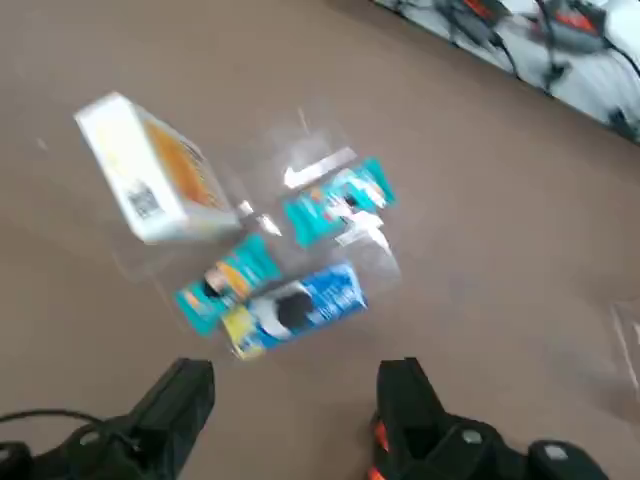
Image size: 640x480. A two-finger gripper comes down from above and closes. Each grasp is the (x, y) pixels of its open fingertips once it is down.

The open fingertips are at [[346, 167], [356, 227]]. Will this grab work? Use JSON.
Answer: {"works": true}

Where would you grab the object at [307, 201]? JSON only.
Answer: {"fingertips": [[323, 176], [352, 233]]}

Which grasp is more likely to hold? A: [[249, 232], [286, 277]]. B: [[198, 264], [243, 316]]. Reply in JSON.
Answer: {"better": "B", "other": "off_balance"}

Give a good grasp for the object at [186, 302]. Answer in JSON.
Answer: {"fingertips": [[214, 259], [249, 304]]}

